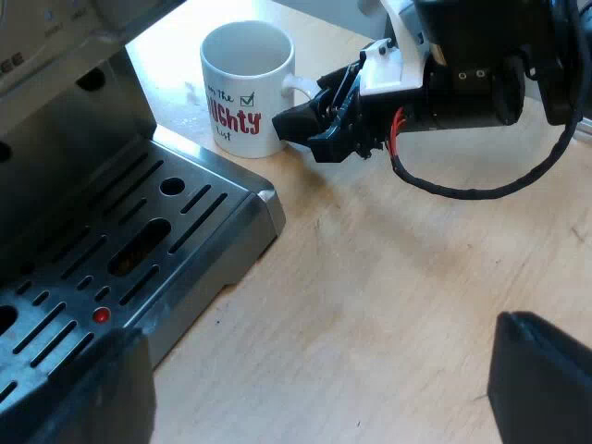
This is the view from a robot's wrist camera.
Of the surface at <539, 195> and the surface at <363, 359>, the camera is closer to the surface at <363, 359>.
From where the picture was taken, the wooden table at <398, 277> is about 18 inches away.
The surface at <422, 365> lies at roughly 16 inches from the camera.
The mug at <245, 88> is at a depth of 18 inches.
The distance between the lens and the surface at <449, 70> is 14 inches.
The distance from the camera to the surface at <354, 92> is 16 inches.
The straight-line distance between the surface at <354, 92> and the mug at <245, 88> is 4 inches.
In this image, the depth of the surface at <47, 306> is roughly 14 inches.
